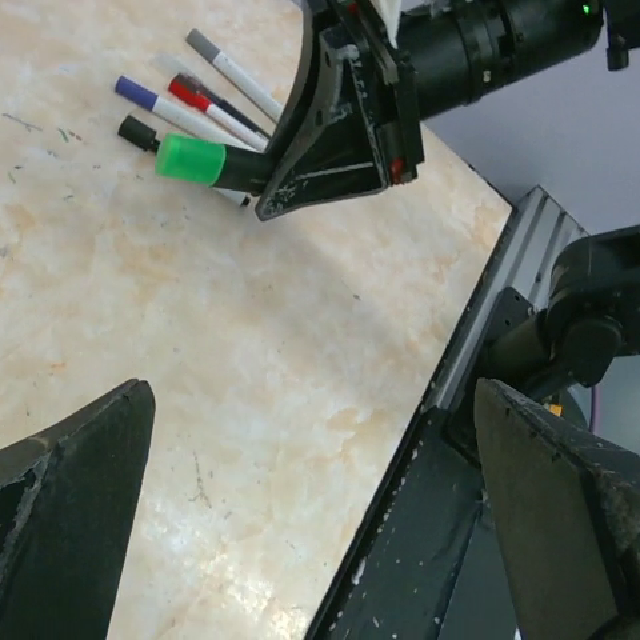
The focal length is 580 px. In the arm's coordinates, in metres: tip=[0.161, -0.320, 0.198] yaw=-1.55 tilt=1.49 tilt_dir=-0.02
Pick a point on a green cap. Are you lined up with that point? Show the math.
Green cap: at (188, 159)
Going straight down, the gripper lands at: (140, 552)
Error right in the picture ≈ -0.028 m, ignoring height (the point only appears right of the landing spot because of the viewpoint)
Error up in the picture ≈ 0.180 m
Picture right, in the arm's axes = (cos(yaw), sin(yaw)) = (cos(-1.55), sin(-1.55)) = (0.021, -1.000)
Picture up, in the arm's axes = (-sin(yaw), cos(yaw)) = (1.000, 0.021)
Move = error right · picture right + error up · picture up = -0.028 · (0.021, -1.000) + 0.180 · (1.000, 0.021) = (0.179, 0.032) m
New position = tip + move = (0.161, -0.320) + (0.179, 0.032) = (0.340, -0.288) m
Length of the move = √(0.179² + 0.032²) = 0.182 m
Lined up (within 0.02 m)? 0.182 ≥ 0.02, so no
